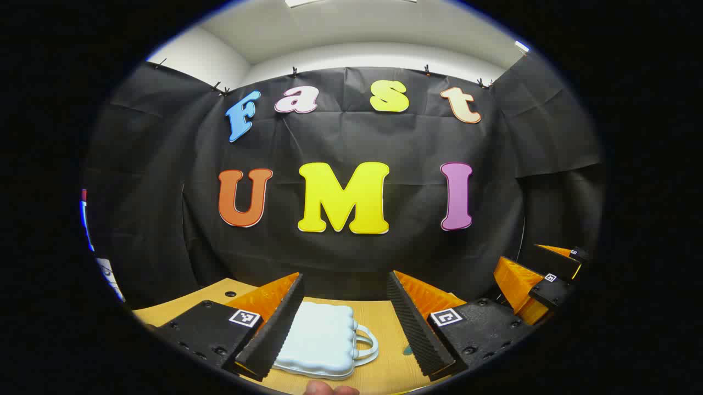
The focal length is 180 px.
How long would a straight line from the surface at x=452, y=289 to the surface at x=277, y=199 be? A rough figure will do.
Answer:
882 millimeters
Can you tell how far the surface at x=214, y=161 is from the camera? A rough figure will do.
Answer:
635 millimeters
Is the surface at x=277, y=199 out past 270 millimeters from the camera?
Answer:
yes
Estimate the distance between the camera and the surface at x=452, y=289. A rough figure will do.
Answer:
594 millimeters
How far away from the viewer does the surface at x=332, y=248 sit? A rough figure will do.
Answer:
611 millimeters
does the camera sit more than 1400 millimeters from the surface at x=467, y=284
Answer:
no
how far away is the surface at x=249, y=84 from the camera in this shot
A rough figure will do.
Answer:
635 millimeters
